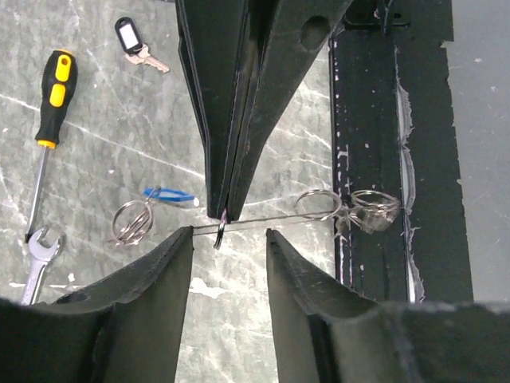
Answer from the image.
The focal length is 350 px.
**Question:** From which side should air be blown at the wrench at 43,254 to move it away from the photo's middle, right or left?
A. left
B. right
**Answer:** B

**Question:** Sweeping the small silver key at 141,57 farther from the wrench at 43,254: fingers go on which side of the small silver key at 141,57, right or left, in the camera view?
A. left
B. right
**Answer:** A

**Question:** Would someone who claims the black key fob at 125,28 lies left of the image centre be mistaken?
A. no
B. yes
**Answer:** A

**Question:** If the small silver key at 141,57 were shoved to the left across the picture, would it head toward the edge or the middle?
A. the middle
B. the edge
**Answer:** B

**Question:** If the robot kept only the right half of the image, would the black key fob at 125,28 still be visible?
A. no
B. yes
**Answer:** A

